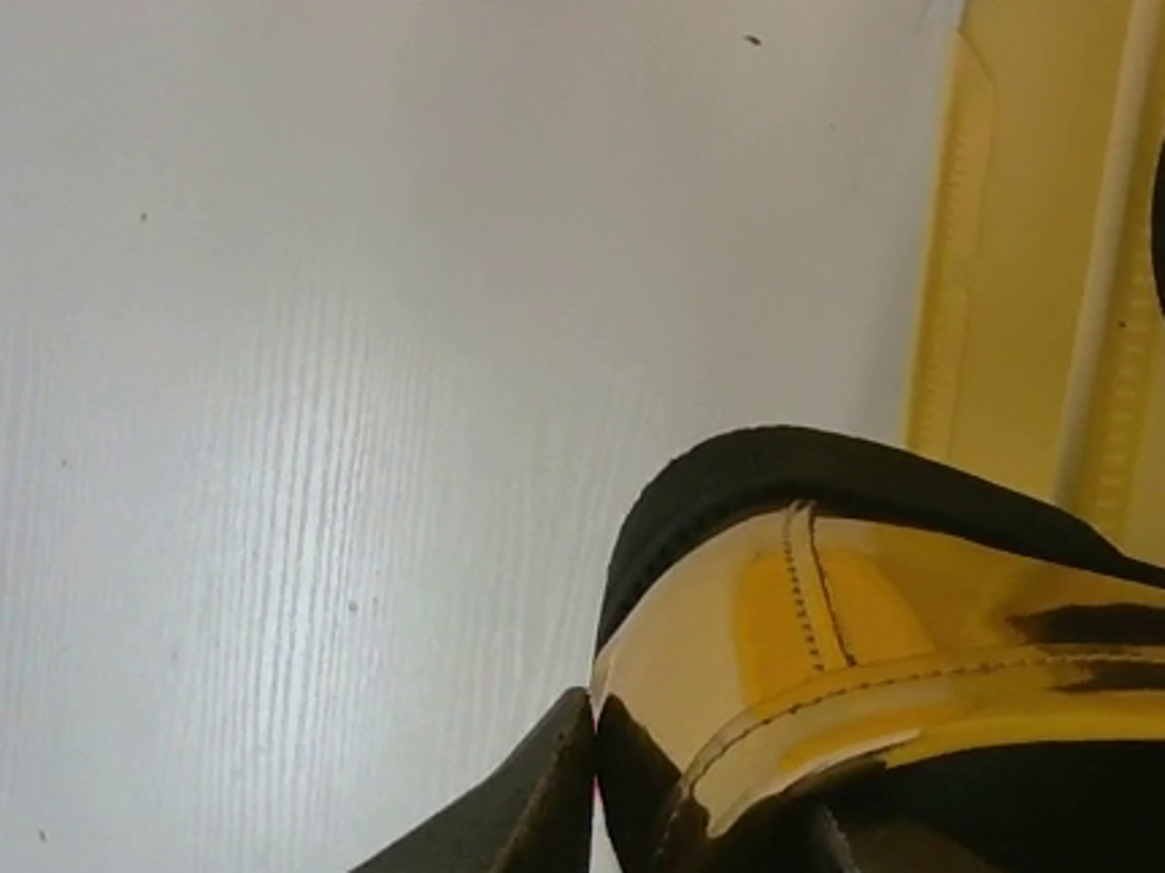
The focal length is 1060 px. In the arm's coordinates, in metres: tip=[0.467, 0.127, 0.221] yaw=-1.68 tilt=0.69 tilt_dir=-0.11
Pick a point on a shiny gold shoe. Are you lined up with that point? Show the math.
Shiny gold shoe: pixel (841, 617)
Where the gripper would land if lowered vertically: (676, 706)
Error right in the image ≈ 0.019 m
Error up in the image ≈ 0.019 m
Image right, in the arm's axes = (cos(yaw), sin(yaw)) = (cos(-1.68), sin(-1.68)) = (-0.109, -0.994)
Image up, in the arm's axes = (-sin(yaw), cos(yaw)) = (0.994, -0.109)
Move = error right * image right + error up * image up = 0.019 * (-0.109, -0.994) + 0.019 * (0.994, -0.109) = (0.017, -0.021) m
Target = tip + move = (0.467, 0.127) + (0.017, -0.021) = (0.484, 0.106) m
Distance to move = sqrt(0.017^2 + (-0.021)^2) = 0.027 m
Lined up (within 0.02 m)? 0.027 >= 0.02, so no
